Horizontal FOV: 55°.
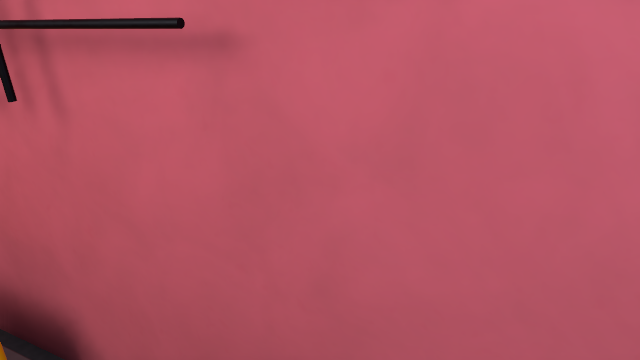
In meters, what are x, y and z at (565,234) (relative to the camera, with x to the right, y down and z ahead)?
(0.456, 0.101, 1.132)

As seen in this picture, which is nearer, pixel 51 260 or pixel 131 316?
pixel 131 316

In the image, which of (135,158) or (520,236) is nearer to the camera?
(520,236)

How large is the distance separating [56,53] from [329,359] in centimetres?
117.5

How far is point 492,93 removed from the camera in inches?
43.60

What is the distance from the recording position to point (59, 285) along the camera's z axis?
7.635 feet

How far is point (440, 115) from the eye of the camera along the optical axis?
1.181m

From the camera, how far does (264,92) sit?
140.4 cm

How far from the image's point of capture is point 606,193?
3.486ft

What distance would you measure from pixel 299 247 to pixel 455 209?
45.1 cm

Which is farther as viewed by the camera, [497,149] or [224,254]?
[224,254]

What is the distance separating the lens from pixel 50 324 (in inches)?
98.47

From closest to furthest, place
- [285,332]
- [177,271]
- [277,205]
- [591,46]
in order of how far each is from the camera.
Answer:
[591,46] < [277,205] < [285,332] < [177,271]

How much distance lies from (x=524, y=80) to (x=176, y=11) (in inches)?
32.90

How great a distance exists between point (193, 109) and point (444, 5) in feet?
2.383

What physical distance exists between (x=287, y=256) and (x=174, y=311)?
589 millimetres

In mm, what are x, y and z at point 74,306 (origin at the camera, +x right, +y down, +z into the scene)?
(-936, 482, 2324)

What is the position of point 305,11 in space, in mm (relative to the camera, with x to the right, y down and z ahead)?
(-30, -348, 1261)

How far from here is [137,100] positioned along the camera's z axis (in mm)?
1663

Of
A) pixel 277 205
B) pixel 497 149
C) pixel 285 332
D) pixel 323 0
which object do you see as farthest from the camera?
pixel 285 332

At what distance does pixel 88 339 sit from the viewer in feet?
7.755

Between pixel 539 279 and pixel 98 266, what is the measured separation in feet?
4.959

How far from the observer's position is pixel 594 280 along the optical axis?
44.68 inches
